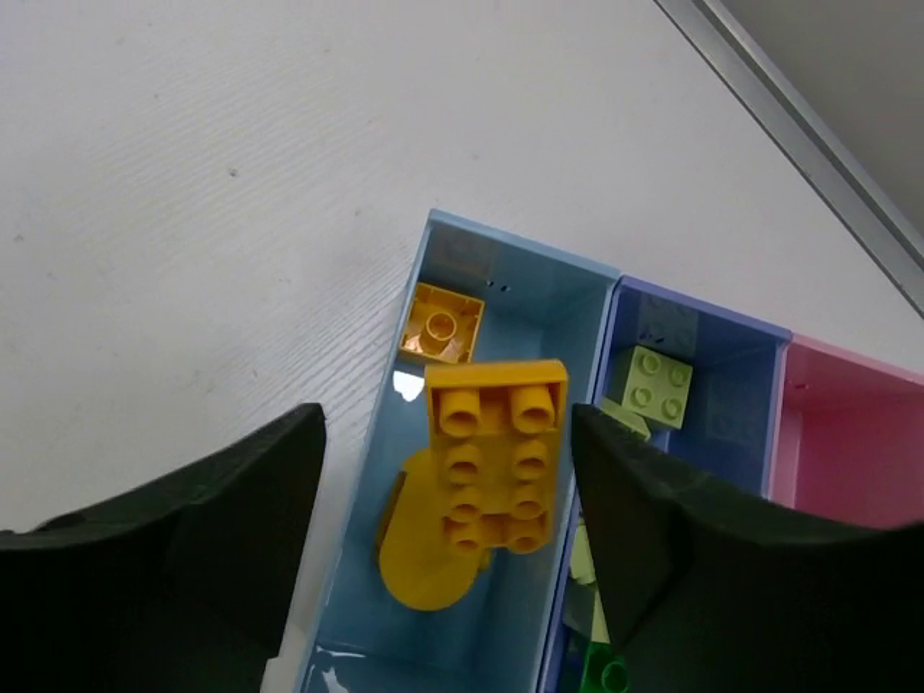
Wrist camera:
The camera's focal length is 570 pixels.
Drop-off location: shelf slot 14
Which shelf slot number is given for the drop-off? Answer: Slot 14
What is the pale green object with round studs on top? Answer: A toy building brick
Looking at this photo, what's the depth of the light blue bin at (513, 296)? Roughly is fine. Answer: It's roughly 25 centimeters from the lens.
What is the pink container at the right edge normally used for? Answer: It is normally used for holding or sorting small items.
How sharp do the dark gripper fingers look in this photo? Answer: The dark gripper fingers look blurry and out of focus.
